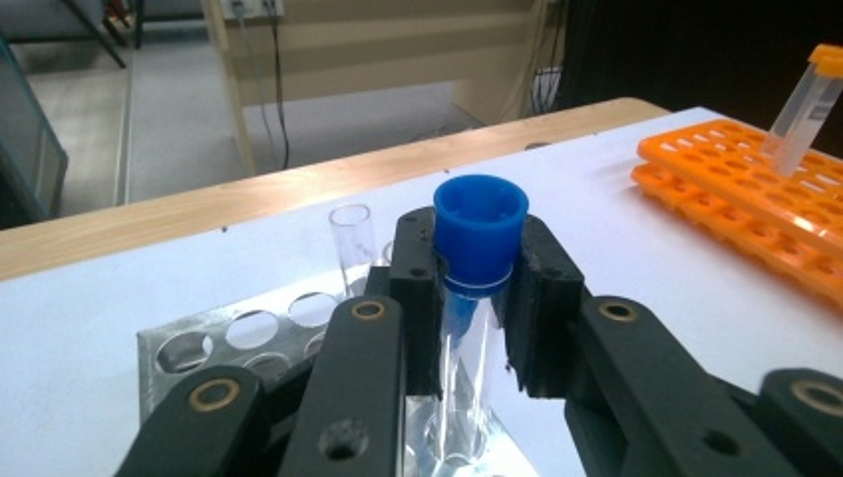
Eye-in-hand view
how wide would u say the blue screw cap is
About 18 mm
How much distance lies between the blue screw cap near (482, 231) and the shiny metal tube rack near (187, 344), point to point?
About 124 mm
What would the blue screw cap measure tip to tip?
About 27 mm
